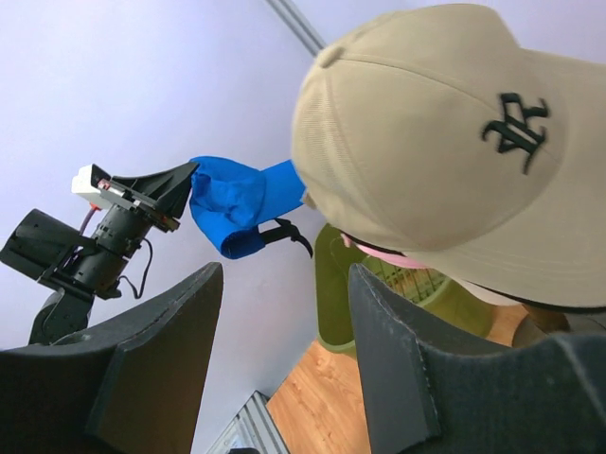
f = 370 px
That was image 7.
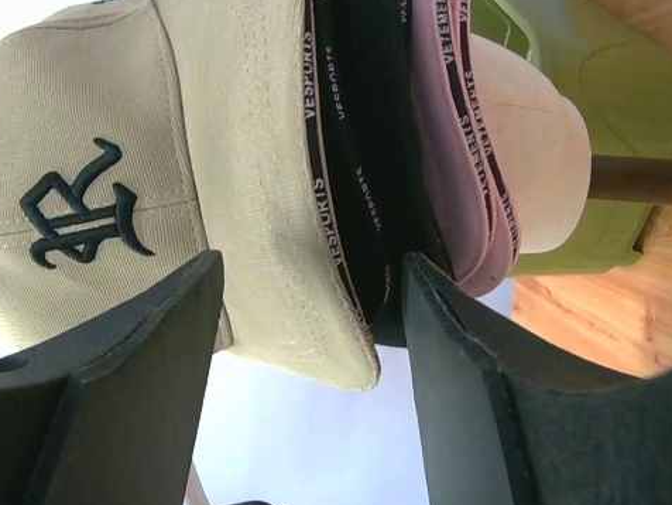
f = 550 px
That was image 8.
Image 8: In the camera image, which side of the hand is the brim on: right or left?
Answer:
left
